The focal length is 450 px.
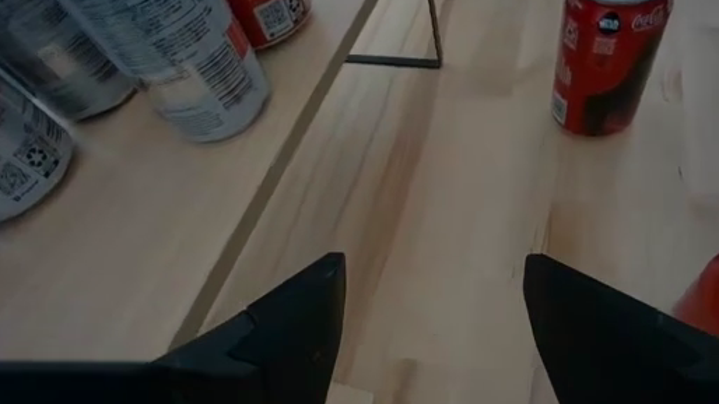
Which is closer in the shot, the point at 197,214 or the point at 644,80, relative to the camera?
the point at 197,214

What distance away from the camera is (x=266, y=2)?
24.4 centimetres

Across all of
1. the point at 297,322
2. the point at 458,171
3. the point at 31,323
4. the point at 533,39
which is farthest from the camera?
the point at 533,39

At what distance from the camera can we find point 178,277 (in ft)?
0.643

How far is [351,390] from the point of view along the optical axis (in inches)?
11.59

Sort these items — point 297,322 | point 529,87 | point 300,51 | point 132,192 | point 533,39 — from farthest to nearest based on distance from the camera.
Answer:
point 533,39
point 529,87
point 300,51
point 132,192
point 297,322

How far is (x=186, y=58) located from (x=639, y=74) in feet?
0.944

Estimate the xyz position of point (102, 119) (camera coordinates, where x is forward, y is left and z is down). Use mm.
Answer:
(271, 146, -47)

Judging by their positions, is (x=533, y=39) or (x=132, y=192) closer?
(x=132, y=192)

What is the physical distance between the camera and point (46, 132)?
9.15 inches

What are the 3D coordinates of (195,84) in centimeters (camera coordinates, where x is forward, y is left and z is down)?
(20.8, 7.3, -5.2)

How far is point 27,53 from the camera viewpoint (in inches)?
9.05

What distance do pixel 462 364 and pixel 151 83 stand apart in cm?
23.5

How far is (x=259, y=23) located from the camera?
0.821ft

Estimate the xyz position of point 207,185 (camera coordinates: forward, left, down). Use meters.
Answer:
(0.222, 0.072, -0.008)

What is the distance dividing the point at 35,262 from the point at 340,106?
288mm

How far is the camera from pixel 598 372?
73 millimetres

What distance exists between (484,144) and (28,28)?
0.304 meters

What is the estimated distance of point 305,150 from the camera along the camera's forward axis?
0.426m

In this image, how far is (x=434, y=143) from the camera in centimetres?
39.1

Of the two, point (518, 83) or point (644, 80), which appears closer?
point (644, 80)

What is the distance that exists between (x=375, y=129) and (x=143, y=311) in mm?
273

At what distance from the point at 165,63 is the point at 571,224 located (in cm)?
27.4
